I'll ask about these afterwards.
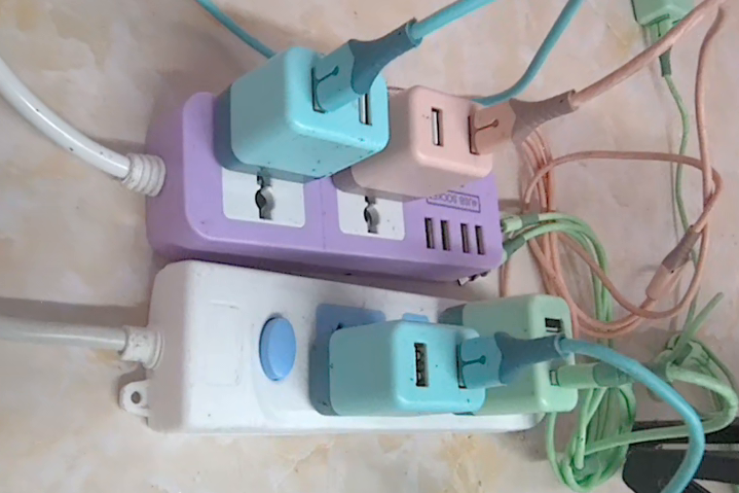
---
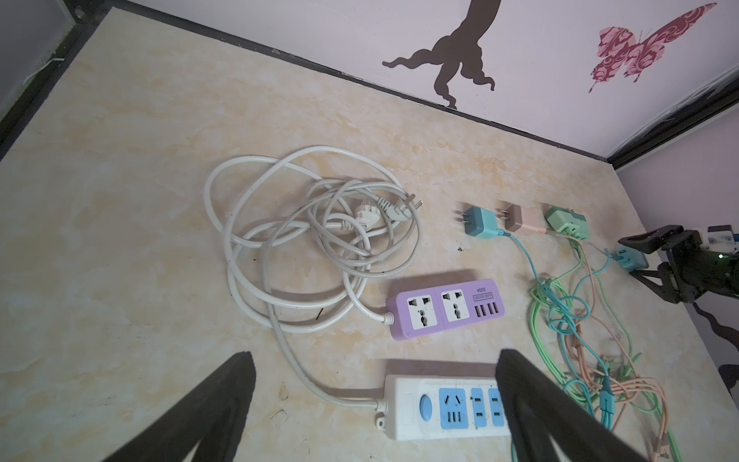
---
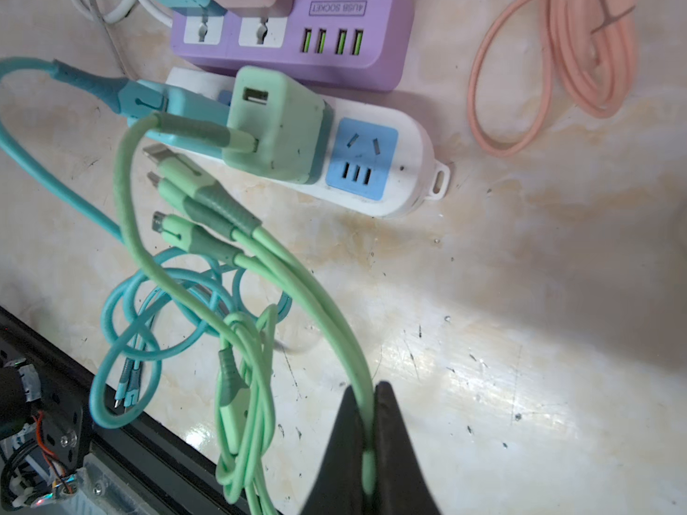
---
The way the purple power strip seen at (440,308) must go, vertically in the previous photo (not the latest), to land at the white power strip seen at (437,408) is down.
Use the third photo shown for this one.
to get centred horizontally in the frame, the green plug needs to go right.
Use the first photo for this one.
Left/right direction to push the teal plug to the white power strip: left.
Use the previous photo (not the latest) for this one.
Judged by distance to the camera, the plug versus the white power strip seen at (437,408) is farther.
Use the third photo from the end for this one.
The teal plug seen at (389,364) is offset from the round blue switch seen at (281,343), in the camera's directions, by 0.03 meters to the right, 0.00 meters down and 0.03 meters back.
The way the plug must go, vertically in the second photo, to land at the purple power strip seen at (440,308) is down.
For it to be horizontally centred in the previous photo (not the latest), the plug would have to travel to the left.
